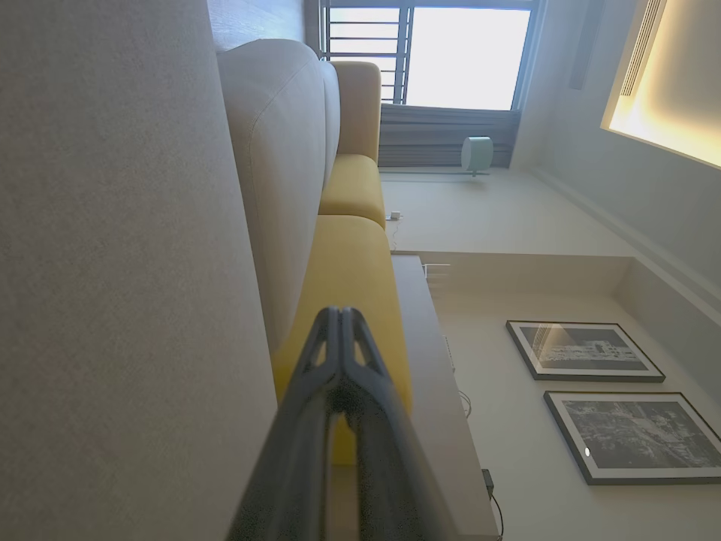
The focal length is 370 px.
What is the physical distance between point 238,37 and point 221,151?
1.476 metres

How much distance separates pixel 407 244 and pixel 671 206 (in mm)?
1605

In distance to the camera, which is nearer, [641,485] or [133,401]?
[133,401]

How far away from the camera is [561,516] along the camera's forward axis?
1.186 meters

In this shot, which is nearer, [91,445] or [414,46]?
[91,445]

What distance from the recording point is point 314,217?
1.276 meters

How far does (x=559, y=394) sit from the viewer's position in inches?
64.17

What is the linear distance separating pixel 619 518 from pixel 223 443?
4.819 ft

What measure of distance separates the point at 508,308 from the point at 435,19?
287.2cm

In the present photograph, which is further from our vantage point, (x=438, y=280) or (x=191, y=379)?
(x=438, y=280)

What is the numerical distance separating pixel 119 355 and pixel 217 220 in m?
0.166

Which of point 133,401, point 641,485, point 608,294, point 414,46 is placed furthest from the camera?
point 414,46

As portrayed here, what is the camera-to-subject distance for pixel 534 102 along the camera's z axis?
368.4 cm

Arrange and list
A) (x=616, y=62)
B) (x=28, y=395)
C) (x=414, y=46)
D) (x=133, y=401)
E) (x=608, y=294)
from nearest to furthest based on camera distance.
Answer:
1. (x=28, y=395)
2. (x=133, y=401)
3. (x=608, y=294)
4. (x=616, y=62)
5. (x=414, y=46)

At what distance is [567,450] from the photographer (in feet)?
4.623

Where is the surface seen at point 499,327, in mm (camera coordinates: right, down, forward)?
(764, 317, 2055)

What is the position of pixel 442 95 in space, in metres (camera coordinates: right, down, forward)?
(0.822, -1.766, 3.803)

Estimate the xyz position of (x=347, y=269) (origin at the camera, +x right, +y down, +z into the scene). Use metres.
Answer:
(-0.049, -0.004, 1.343)

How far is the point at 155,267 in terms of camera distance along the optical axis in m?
0.220

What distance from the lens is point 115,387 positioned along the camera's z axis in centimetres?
18.3

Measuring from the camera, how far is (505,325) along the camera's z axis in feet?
6.794

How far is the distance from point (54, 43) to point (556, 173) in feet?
13.221

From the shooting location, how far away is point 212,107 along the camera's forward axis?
327mm
